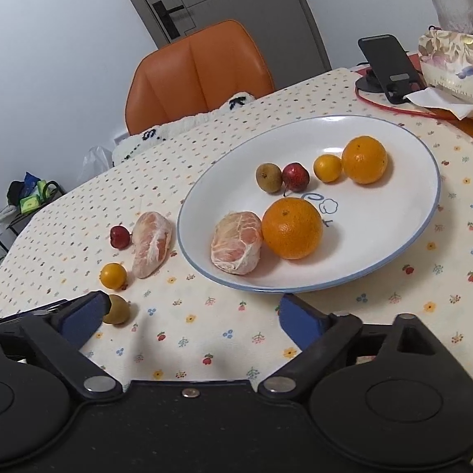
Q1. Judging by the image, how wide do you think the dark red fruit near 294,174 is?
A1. Around 0.025 metres across.

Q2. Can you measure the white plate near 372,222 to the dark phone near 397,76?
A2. They're about 0.262 metres apart.

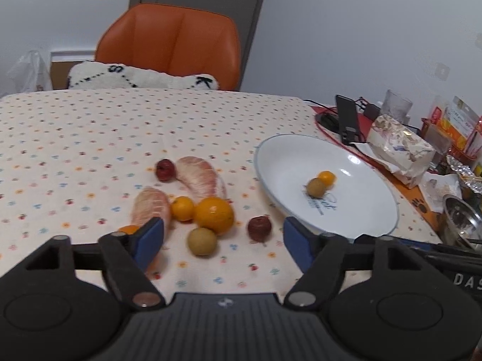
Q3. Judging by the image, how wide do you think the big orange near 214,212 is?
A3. Around 0.038 metres across.

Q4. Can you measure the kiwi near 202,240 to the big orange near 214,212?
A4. They're about 0.028 metres apart.

